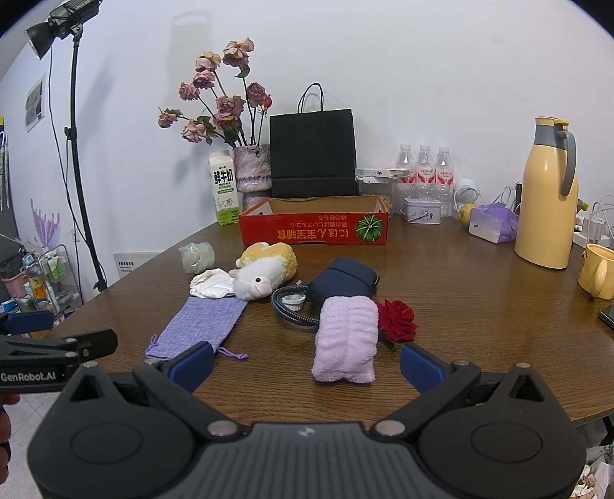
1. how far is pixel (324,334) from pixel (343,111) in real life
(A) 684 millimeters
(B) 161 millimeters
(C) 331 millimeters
(A) 684 millimeters
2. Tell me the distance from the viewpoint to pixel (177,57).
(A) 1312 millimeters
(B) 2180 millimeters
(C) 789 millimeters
(C) 789 millimeters
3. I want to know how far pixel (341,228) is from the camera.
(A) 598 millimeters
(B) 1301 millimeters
(A) 598 millimeters
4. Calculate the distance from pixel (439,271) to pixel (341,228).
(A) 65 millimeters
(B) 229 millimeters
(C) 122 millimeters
(B) 229 millimeters
